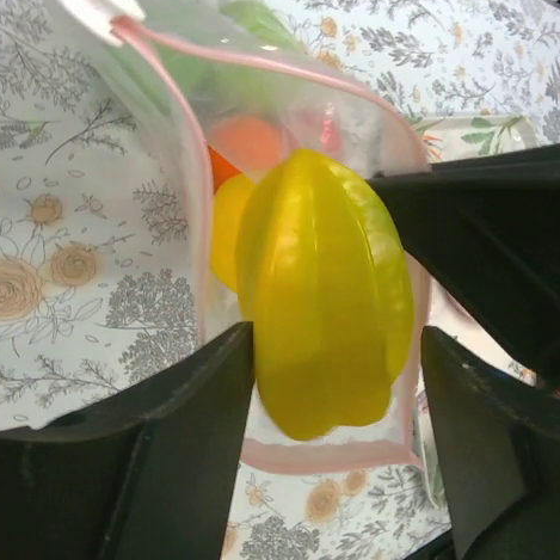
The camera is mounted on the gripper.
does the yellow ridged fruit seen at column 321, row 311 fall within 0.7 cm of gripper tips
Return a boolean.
False

